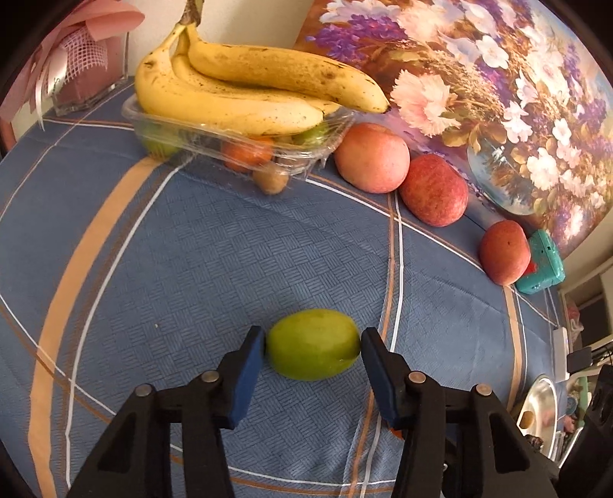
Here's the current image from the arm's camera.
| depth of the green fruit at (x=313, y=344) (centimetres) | 10.9 |
